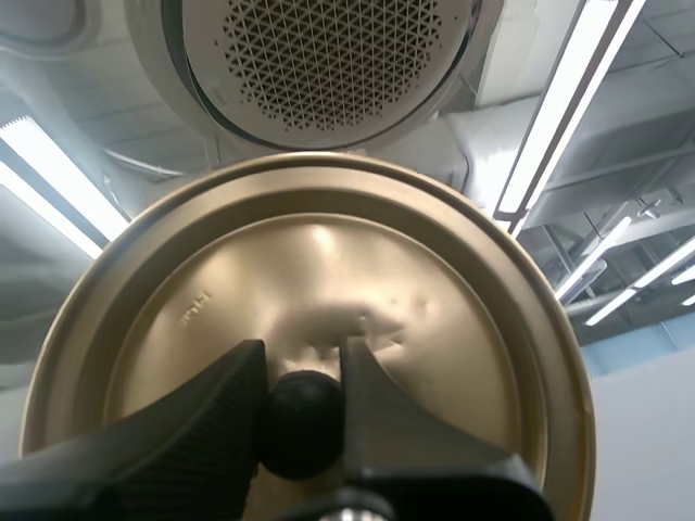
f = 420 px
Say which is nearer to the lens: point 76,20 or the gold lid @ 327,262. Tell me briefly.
Depth-wise, of point 76,20 and the gold lid @ 327,262, the nearer is the gold lid @ 327,262.
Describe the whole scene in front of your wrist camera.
A round, gold-coloured metal object with a raised rim fills most of the view, with dark gripper fingers and a black ball-shaped part in front of it. Above it is a pale round fixture with a perforated panel. The background is a ceiling with long bright light strips and ducts or pipes.
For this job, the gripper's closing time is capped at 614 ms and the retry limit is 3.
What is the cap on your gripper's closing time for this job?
The closing time is capped at 614 ms.
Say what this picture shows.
It shows a gripper's dark fingers at a shiny gold-coloured metal disc, seen from below against a ceiling with bright strip lights.
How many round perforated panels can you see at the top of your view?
One.
